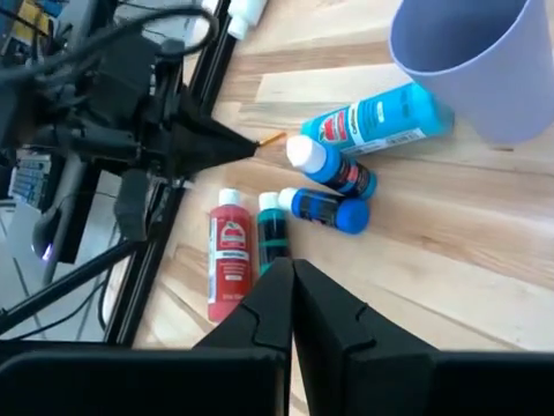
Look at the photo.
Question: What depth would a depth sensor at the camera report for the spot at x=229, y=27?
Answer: 57.8 centimeters

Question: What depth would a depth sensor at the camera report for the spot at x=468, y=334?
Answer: 28.5 centimeters

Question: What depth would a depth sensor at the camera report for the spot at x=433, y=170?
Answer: 33.6 centimeters

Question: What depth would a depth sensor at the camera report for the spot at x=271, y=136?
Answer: 49.4 centimeters

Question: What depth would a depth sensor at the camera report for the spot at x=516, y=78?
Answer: 22.2 centimeters

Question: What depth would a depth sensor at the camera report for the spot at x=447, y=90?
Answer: 23.0 centimeters

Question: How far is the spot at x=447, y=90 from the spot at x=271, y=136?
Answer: 28.6 centimeters

